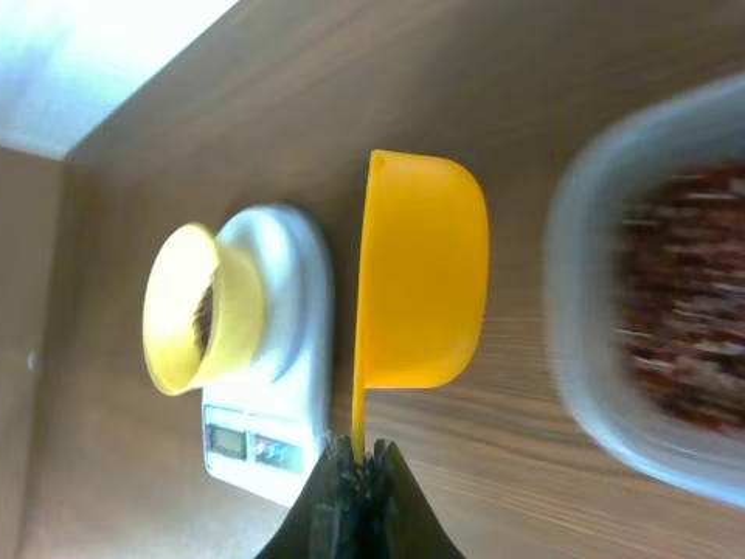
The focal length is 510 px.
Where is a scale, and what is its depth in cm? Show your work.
Position in the image: (266, 401)
Endpoints: (262, 495), (270, 205)
Apparent size = √((270 - 262)² + (495 - 205)²) = 290 px
True size ≈ 22.0 cm
Distance from the camera = focal length · true size / apparent size = 510 · 22.0 / 290 = 38.7 cm
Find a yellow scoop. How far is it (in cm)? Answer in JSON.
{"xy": [424, 243], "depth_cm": 11.2}
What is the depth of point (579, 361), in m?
0.166
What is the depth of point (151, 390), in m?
0.584
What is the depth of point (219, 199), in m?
0.523
